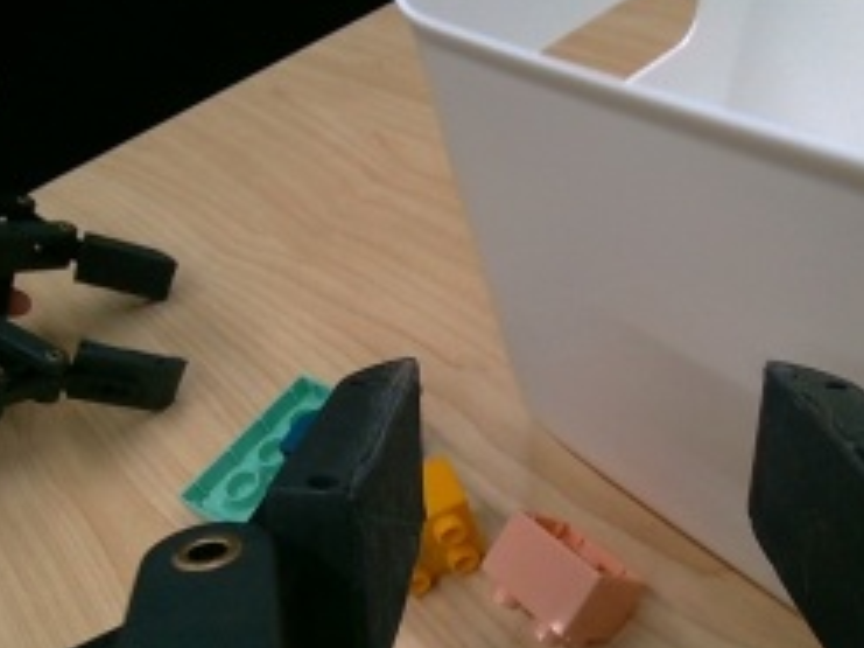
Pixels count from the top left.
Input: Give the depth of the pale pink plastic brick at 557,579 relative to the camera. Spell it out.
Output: Eight inches.
